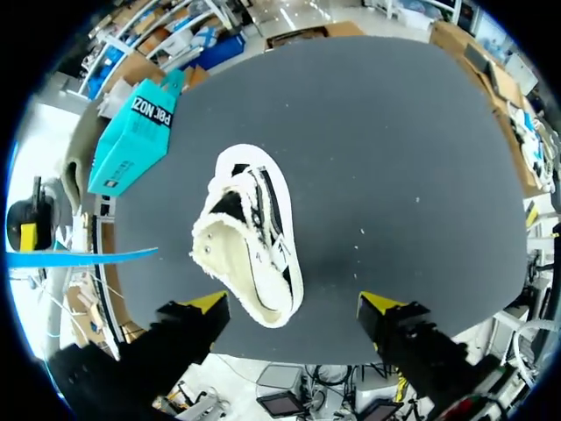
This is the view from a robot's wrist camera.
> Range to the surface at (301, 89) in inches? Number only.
10.9
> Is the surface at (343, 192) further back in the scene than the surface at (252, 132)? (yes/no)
no
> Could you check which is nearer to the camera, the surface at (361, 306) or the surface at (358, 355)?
surface at (361, 306)
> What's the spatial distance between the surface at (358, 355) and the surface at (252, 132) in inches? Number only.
16.4
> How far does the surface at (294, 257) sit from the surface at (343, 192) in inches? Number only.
4.4
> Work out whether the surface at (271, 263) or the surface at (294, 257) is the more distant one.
surface at (294, 257)
